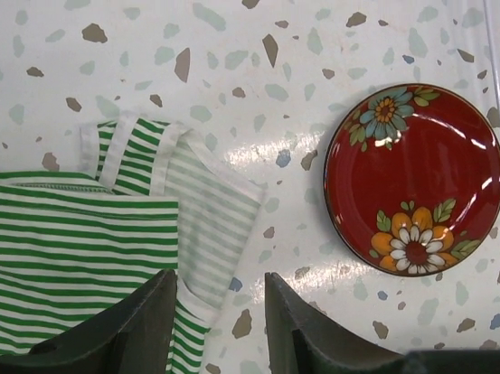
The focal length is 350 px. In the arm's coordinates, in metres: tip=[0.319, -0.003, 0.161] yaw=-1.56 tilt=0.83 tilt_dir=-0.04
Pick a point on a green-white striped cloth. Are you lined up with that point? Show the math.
Green-white striped cloth: at (220, 203)
Going straight down, the gripper lands at: (216, 247)
Offset right in the image ≈ 0.003 m
Offset up in the image ≈ 0.036 m
Image right, in the arm's axes = (cos(yaw), sin(yaw)) = (cos(-1.56), sin(-1.56)) = (0.011, -1.000)
Image up, in the arm's axes = (-sin(yaw), cos(yaw)) = (1.000, 0.011)
Move = offset right · image right + offset up · image up = 0.003 · (0.011, -1.000) + 0.036 · (1.000, 0.011) = (0.036, -0.003) m
Target = tip + move = (0.319, -0.003) + (0.036, -0.003) = (0.355, -0.006) m
Length of the move = √(0.036² + (-0.003)²) = 0.036 m
Lined up (within 0.02 m)? 0.036 ≥ 0.02, so no
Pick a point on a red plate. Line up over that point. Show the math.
Red plate: at (415, 169)
Going straight down, the gripper lands at: (216, 247)
Offset right in the image ≈ 0.172 m
Offset up in the image ≈ 0.067 m
Image right, in the arm's axes = (cos(yaw), sin(yaw)) = (cos(-1.56), sin(-1.56)) = (0.011, -1.000)
Image up, in the arm's axes = (-sin(yaw), cos(yaw)) = (1.000, 0.011)
Move = offset right · image right + offset up · image up = 0.172 · (0.011, -1.000) + 0.067 · (1.000, 0.011) = (0.069, -0.171) m
Target = tip + move = (0.319, -0.003) + (0.069, -0.171) = (0.388, -0.174) m
Length of the move = √(0.069² + (-0.171)²) = 0.184 m
Lined up already (within 0.02 m)? 0.184 ≥ 0.02, so no
